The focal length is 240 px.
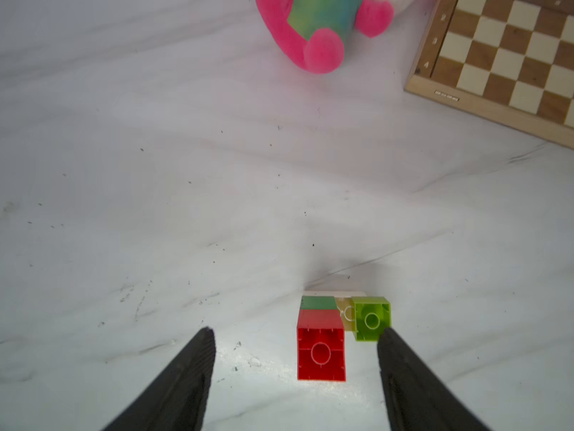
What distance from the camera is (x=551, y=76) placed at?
22.1 cm

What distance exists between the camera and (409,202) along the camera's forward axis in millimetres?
259

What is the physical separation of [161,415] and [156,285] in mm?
253

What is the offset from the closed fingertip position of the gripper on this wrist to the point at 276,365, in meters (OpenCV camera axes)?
(-0.015, 0.102, 0.167)

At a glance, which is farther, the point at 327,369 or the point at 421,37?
the point at 421,37

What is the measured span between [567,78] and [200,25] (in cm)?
40.6

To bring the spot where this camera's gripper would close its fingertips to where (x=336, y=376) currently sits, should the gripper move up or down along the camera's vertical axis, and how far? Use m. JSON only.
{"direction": "down", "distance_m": 0.049}

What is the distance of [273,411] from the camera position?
0.261 m

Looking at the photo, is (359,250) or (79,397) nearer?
(359,250)

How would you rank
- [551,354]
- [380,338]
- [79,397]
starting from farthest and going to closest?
[79,397], [551,354], [380,338]

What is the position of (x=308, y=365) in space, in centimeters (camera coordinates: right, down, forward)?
(1.4, 9.1, 16.1)

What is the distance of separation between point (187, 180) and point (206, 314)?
0.146 metres

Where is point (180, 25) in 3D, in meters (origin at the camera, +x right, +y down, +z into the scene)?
(-0.136, -0.228, 0.307)

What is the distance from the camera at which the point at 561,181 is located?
243mm

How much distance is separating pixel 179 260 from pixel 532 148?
1.337ft

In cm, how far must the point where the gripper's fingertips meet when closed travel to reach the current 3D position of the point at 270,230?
18.2

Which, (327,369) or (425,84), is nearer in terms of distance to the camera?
(327,369)

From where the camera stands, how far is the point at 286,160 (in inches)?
10.96

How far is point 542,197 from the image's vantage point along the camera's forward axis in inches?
9.61

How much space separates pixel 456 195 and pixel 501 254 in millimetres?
71

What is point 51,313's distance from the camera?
0.977ft

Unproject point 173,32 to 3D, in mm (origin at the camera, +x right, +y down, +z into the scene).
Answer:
(-146, -219, 307)

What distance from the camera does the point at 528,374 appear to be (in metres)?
0.235

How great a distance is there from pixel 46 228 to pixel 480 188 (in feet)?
1.672

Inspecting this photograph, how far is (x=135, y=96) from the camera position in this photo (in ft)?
1.005

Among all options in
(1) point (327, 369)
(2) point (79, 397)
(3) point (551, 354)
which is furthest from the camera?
(2) point (79, 397)

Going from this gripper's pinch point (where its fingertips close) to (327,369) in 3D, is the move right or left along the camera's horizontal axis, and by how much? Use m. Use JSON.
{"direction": "right", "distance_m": 0.022}
